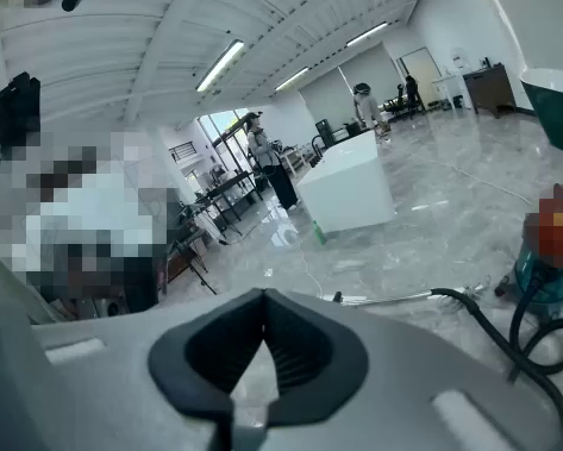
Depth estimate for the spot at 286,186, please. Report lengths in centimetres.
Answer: About 265.1 centimetres.
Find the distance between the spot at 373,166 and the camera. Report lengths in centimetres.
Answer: About 120.4 centimetres.
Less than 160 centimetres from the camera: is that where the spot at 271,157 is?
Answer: No.
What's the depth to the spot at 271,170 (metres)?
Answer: About 2.529 metres.
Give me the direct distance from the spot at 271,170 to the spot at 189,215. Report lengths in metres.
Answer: About 1.307 metres.
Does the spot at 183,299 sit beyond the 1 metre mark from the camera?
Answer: Yes.
